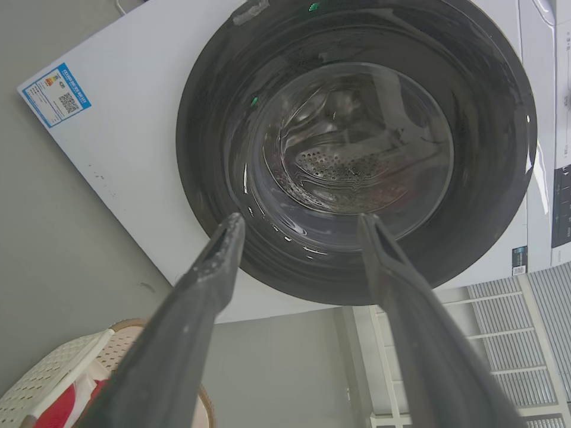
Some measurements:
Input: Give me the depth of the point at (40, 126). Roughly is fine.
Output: 54 cm
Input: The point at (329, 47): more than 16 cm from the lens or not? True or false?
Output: true
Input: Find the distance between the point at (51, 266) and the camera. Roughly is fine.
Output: 50 cm
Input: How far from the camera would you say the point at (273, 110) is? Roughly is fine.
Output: 42 cm
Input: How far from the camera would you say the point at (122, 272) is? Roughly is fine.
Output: 62 cm
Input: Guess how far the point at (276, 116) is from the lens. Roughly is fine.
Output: 43 cm
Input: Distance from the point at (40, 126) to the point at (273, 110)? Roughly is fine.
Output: 45 cm
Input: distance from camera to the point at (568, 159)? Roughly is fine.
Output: 40 cm
